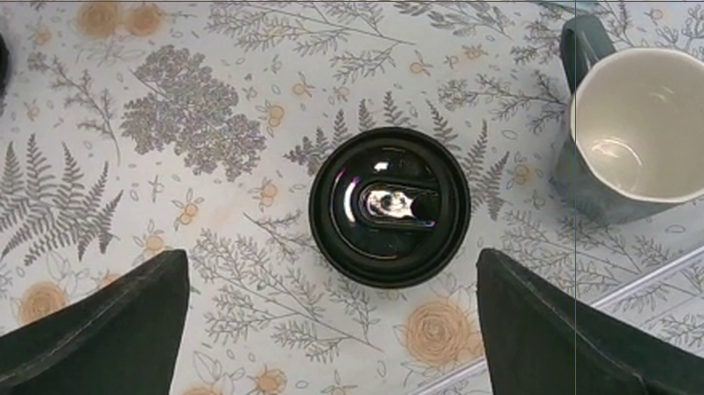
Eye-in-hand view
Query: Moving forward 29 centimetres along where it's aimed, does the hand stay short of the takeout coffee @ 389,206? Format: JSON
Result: {"result": false}
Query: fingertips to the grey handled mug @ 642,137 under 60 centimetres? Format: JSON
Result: {"result": true}
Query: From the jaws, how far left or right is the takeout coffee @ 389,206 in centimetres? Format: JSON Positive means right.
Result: {"right_cm": 2.9}
